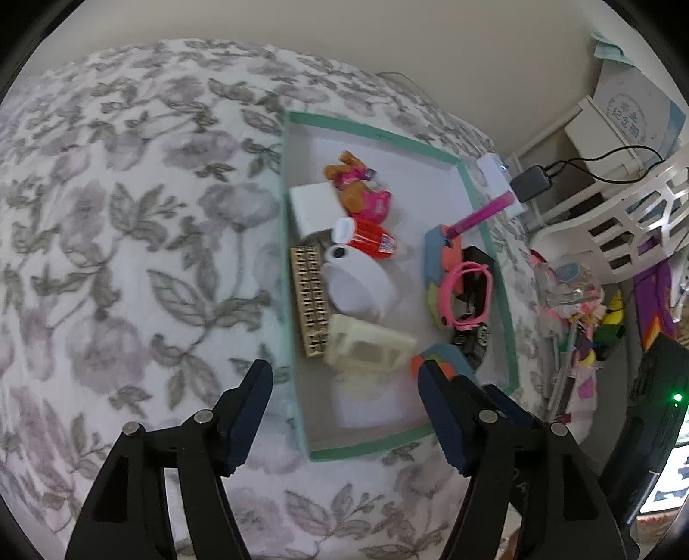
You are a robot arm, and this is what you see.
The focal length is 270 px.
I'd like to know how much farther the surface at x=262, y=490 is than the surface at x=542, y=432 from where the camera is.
Roughly 8.2 cm
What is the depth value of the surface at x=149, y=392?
Roughly 13.8 cm
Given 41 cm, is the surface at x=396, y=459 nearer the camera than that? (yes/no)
Yes
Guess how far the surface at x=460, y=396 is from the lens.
Roughly 8.6 cm
